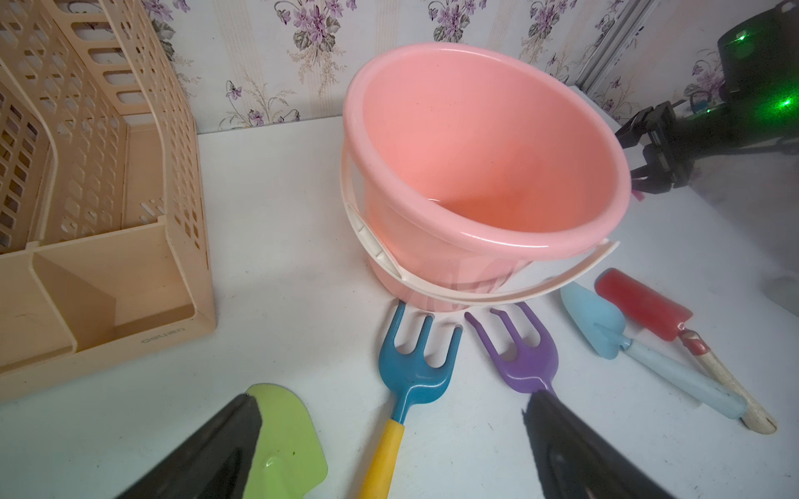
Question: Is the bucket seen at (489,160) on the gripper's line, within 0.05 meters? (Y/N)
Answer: N

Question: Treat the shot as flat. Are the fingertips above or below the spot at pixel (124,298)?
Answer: below

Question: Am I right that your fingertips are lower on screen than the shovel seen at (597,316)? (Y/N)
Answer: Y

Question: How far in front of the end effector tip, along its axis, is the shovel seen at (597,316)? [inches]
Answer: 8.1 inches

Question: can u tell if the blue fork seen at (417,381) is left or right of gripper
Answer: right

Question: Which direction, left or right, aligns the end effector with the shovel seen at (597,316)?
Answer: right

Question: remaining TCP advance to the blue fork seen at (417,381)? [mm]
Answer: 117 millimeters

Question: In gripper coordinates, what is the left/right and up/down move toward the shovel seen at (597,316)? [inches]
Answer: right 9.8 inches and down 5.4 inches

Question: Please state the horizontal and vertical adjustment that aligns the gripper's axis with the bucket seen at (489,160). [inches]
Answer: right 4.3 inches and up 1.0 inches

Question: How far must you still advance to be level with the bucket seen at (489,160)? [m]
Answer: 0.267 meters

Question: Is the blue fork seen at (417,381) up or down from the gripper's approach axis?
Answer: down

